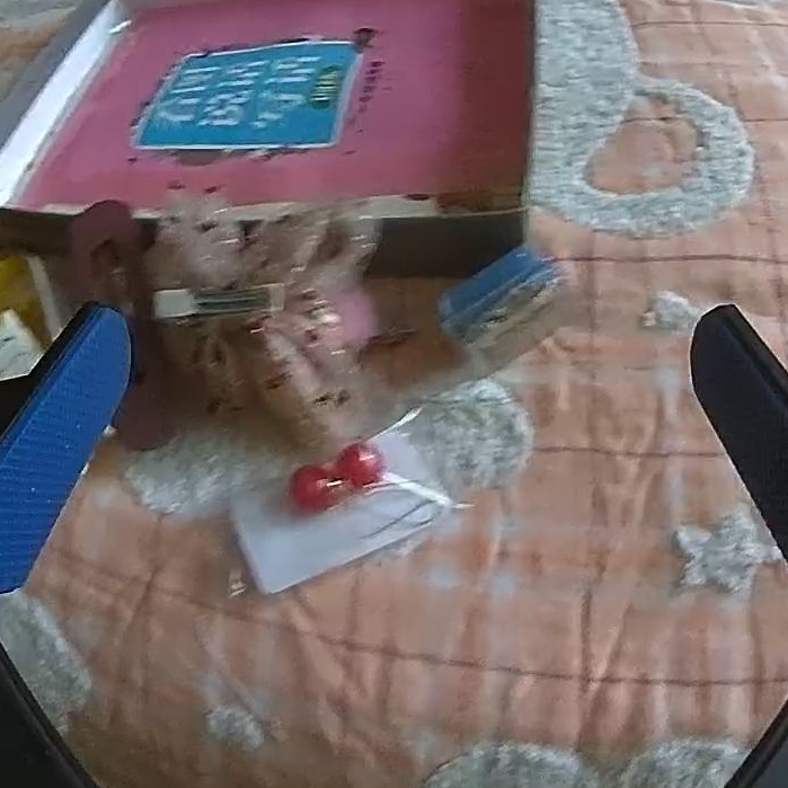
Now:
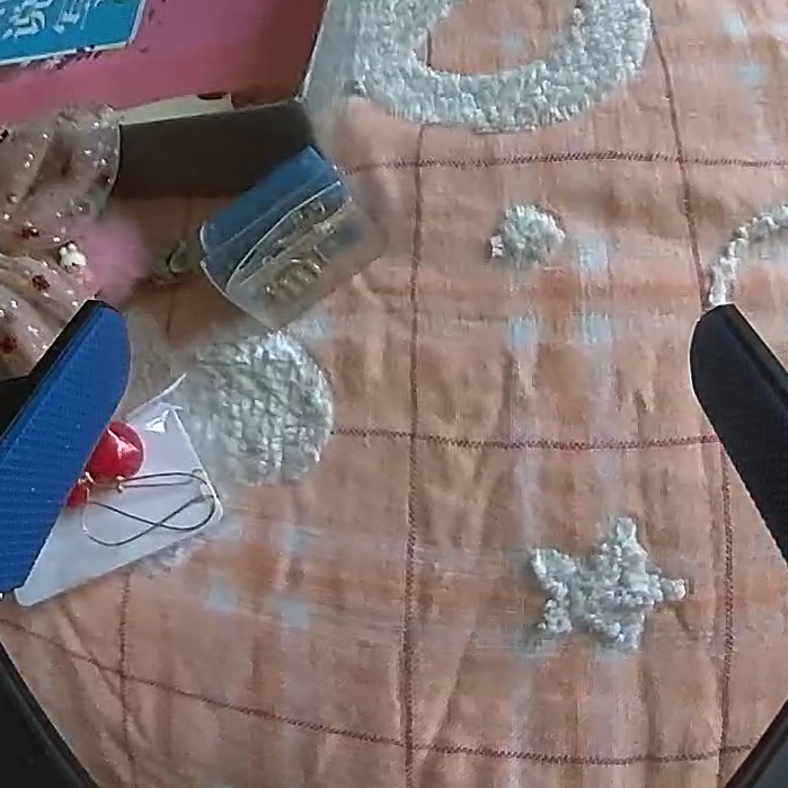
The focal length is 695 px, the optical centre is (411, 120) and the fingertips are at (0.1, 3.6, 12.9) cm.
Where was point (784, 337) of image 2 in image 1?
out of view
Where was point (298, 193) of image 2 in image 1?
[516, 278]
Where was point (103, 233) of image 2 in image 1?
[350, 300]
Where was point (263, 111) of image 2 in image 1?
[490, 216]
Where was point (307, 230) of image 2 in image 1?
[522, 305]
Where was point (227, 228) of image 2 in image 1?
[460, 301]
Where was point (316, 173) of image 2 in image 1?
[529, 264]
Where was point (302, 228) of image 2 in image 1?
[517, 302]
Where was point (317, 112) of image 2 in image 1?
[525, 219]
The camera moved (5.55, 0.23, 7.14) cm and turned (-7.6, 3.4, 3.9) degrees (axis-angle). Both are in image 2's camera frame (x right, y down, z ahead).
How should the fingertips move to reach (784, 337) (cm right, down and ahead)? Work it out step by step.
In image 1: out of view, so can't triangulate
Estimated depth: about 15.6 cm
Right of the camera: about 9.7 cm
Down from the camera: about 5.7 cm
Offset = (right, down, depth) - fingertips = (9.7, 5.7, 15.6) - (0.1, 3.6, 12.9) = (9.6, 2.1, 2.7) cm
Between the fingers? no
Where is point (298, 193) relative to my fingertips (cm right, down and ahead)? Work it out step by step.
In image 1: (516, 278)
Lens distortion: small
Without the rotation = (516, 278) rotated by (7.6, -3.4, -3.9) degrees = (480, 177)
Shift in x = 480 - 298 = 182 px
Pixels from centre = 480 - 411 = 69 px
Depth = (focal length * move right - pixels from centre * move ahead) / shift = (695 * 5.55 - 69 * 7.14) / 182 = (3857.25 - 492.66) / 182 = 3364.59 / 182 = 18.5 cm
Right of the camera = (x - centre x) * depth / focal length = (298 - 411) * 18.5 / 695 = -3.0 cm
Down from the camera = (y - centre y) * depth / focal length = (193 - 120) * 18.5 / 695 = 1.9 cm
Offset = (right, down, depth) - fingertips = (-3.0, 1.9, 18.5) - (0.1, 3.6, 12.9) = (-3.1, -1.7, 5.6) cm
Between the fingers? no
